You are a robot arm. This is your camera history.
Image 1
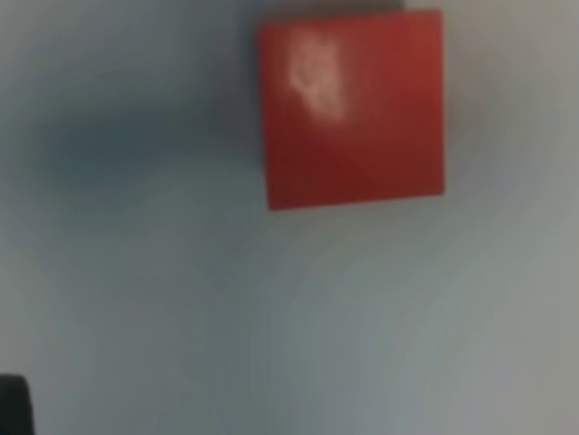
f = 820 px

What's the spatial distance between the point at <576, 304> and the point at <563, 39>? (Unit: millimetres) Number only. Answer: 72
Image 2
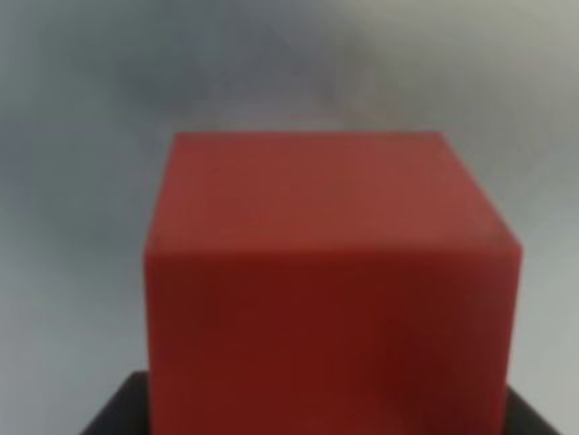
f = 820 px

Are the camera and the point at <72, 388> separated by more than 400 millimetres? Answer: nope
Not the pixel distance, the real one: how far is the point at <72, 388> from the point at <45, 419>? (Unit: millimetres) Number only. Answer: 10
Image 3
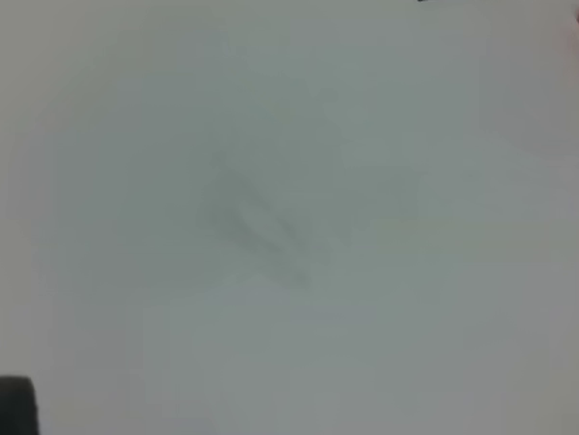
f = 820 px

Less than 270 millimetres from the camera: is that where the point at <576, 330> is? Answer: nope
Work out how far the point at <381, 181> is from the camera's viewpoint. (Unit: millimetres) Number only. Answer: 396
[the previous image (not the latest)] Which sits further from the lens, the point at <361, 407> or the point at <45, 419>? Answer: point at <45, 419>
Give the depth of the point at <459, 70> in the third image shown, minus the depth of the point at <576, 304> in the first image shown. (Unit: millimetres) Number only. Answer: 218
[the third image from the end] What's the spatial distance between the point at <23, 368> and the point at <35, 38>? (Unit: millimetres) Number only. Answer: 84
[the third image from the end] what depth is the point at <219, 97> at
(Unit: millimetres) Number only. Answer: 203
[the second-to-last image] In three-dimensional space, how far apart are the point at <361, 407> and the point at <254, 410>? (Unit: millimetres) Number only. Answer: 11
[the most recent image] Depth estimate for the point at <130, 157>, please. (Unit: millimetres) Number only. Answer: 396
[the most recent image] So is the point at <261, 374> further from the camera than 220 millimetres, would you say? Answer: yep
